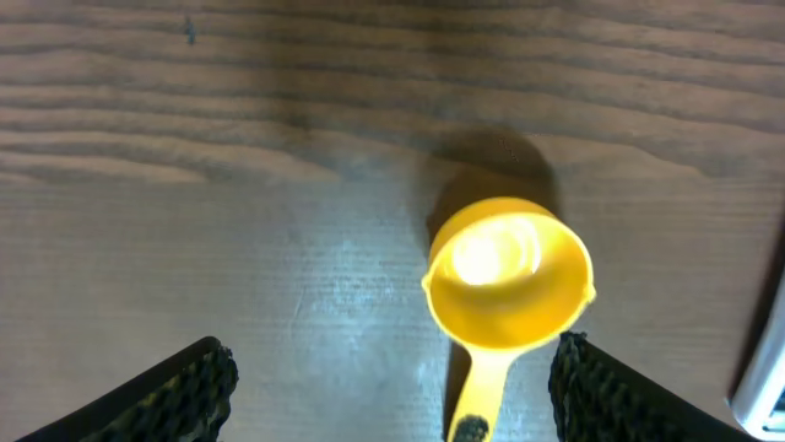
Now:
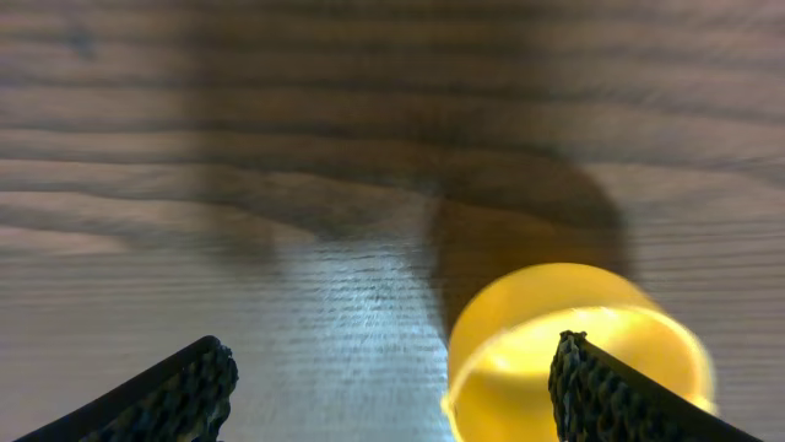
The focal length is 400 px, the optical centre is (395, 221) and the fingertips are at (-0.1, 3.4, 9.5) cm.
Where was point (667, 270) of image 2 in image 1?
[582, 212]
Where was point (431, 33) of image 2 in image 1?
[426, 39]
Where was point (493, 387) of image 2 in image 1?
[458, 293]
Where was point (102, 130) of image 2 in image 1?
[197, 94]
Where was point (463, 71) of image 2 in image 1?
[446, 66]
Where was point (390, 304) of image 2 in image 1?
[389, 229]
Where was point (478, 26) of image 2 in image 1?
[458, 36]
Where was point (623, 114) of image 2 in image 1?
[554, 101]
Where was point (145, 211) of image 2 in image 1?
[221, 152]
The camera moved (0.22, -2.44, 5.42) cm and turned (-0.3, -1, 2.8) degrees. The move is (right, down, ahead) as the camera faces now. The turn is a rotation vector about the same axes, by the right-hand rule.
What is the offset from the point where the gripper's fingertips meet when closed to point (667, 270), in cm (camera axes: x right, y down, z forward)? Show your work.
Match in image 1: (582, 212)
Lens distortion: small
Corrected for the turn = (582, 212) rotated by (0.3, 1, -2.8) degrees = (590, 200)
Disparity in x = 590 - 667 = -77 px
Pixels from centre = 590 - 395 = 195 px
Depth = (focal length * move right - pixels from centre * move ahead) / disparity = (400 * 0.22 - 195 * 5.42) / (-77) = (88 - 1056.9) / (-77) = -968.9 / (-77) = 12.6 cm
Right of the camera = (x - centre x) * depth / focal length = (667 - 395) * 12.6 / 400 = 8.6 cm
Down from the camera = (y - centre y) * depth / focal length = (270 - 221) * 12.6 / 400 = 1.5 cm
From the fingertips = (right, down, depth) - fingertips = (8.6, 1.5, 12.6) - (-0.1, 3.4, 9.5) = (8.7, -1.9, 3.1) cm
Between the fingers? no
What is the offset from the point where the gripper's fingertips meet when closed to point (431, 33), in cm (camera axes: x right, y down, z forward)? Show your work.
Match in image 1: (426, 39)
Lens distortion: small
Corrected for the turn = (426, 39) rotated by (0.3, 1, -2.8) degrees = (424, 35)
Disparity in x = 424 - 431 = -7 px, too small to triangulate
Depth by eye ≈ 11.0 cm
Right of the camera = (x - centre x) * depth / focal length = (431 - 395) * 11.0 / 400 = 1.0 cm
Down from the camera = (y - centre y) * depth / focal length = (33 - 221) * 11.0 / 400 = -5.2 cm
From the fingertips = (right, down, depth) - fingertips = (1.0, -5.2, 11.0) - (-0.1, 3.4, 9.5) = (1.1, -8.6, 1.5) cm
Between the fingers? no
